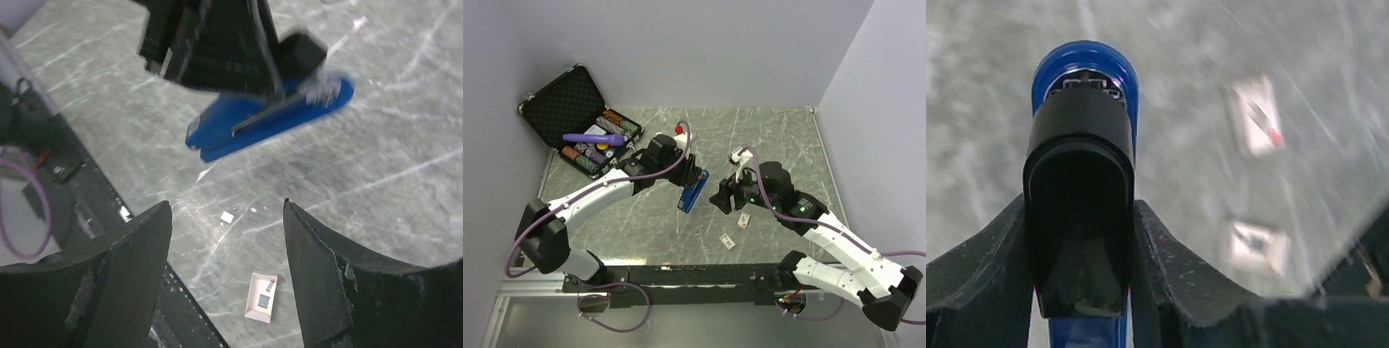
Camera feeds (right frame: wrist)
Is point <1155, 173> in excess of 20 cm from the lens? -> Yes.
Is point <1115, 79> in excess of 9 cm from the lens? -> Yes.
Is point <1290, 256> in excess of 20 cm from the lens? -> Yes.
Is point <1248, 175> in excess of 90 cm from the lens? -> No.
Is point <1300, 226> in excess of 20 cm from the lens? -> Yes.
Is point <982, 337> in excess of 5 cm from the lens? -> Yes.
